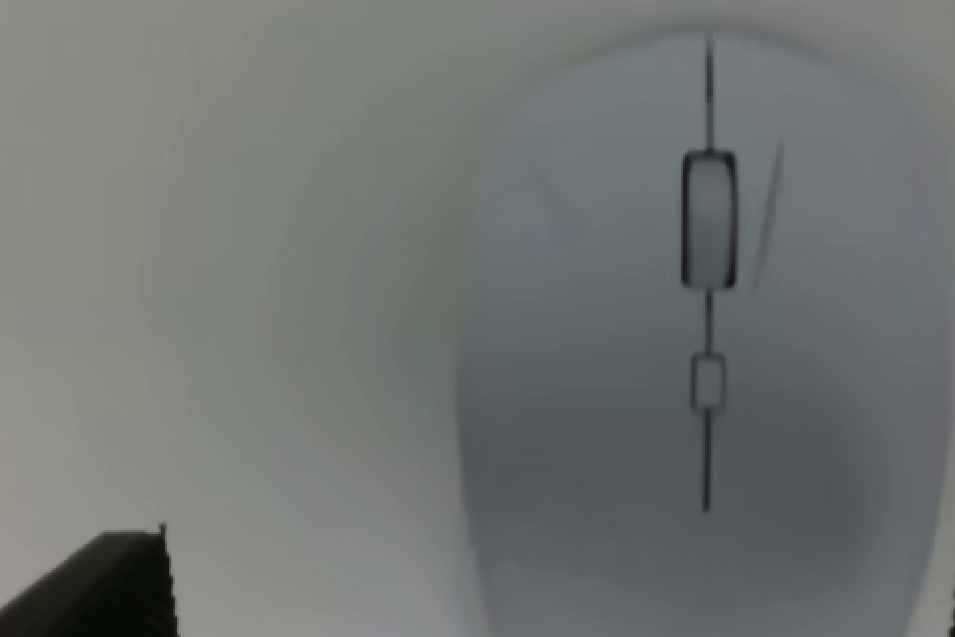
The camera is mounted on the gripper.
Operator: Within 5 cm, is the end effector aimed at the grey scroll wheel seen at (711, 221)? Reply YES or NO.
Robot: YES
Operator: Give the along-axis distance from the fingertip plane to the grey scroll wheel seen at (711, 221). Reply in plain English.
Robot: The along-axis distance from the fingertips to the grey scroll wheel seen at (711, 221) works out to 35 mm.
